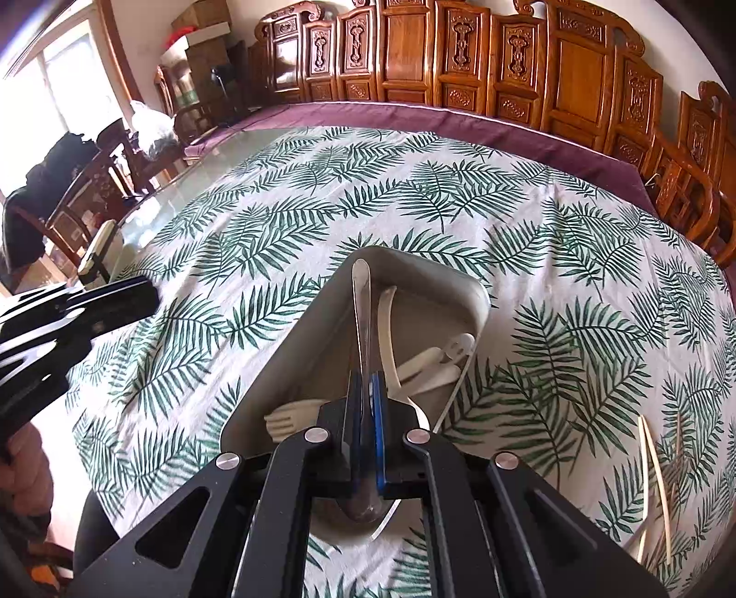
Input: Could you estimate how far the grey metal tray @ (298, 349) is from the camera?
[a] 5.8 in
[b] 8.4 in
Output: [b]
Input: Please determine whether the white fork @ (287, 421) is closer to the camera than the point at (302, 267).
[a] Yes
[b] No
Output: [a]
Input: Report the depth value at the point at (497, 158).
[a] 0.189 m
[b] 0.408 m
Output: [b]
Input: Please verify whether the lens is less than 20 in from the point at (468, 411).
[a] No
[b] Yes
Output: [b]
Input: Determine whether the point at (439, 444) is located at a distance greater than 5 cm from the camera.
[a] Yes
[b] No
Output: [a]
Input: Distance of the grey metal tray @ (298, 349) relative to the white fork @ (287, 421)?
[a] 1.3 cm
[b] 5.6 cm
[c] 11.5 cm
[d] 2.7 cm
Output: [b]
